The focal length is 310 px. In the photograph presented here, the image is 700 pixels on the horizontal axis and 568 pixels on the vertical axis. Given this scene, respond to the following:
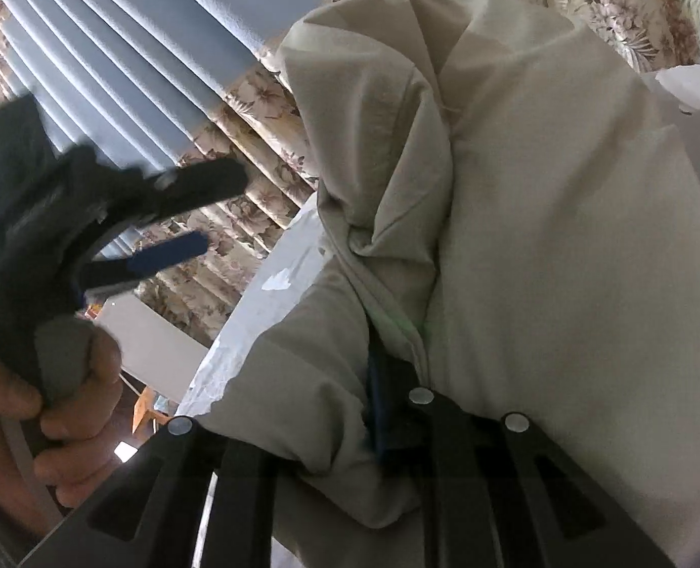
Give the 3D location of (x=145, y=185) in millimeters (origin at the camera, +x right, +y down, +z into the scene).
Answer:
(-68, -32, 84)

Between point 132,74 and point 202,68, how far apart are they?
223 mm

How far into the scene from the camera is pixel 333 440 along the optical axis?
83mm

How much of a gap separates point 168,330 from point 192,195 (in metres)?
1.46

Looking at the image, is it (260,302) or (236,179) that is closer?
(236,179)

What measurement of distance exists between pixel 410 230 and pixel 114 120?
39.84 inches

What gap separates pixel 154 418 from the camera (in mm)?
1406

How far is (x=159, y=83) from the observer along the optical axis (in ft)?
1.49

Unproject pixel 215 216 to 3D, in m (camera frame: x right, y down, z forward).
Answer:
(-0.407, -0.201, 0.867)

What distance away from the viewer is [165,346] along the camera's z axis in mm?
1257

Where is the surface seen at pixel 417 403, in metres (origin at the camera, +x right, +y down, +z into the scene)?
(0.019, 0.035, 0.084)

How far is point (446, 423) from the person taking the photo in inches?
2.95

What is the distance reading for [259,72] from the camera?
43.7 cm

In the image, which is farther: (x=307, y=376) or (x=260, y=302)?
(x=260, y=302)

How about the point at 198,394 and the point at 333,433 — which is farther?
the point at 198,394

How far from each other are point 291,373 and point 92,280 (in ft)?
0.49

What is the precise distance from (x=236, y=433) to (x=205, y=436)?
1.1 centimetres

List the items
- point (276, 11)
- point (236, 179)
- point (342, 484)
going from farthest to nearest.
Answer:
point (276, 11)
point (236, 179)
point (342, 484)

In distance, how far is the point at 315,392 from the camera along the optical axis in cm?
8.7

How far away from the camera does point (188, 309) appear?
1.43 meters

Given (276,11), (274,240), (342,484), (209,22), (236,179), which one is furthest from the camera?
(274,240)

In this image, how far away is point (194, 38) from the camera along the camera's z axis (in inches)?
14.24

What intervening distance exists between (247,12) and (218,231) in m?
0.76
